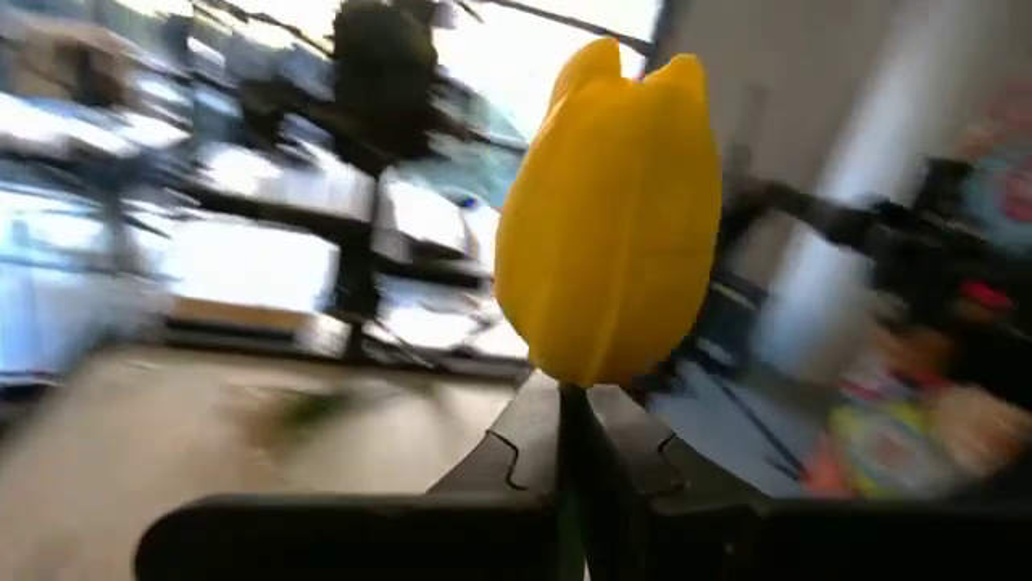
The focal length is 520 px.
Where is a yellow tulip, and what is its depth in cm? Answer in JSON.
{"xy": [613, 226], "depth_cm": 8.2}
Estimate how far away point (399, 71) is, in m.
0.403
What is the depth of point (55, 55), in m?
2.533
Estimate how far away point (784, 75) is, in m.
3.471
